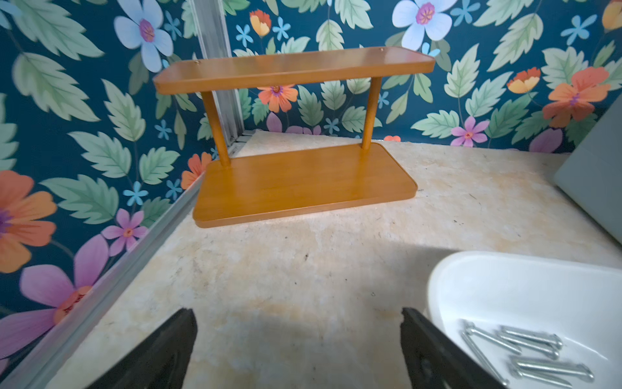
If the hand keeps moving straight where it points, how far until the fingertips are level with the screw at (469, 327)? 5.1 centimeters
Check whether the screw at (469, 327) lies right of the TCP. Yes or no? yes
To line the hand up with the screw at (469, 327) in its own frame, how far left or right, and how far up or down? right 13.9 centimeters, then down 8.4 centimeters
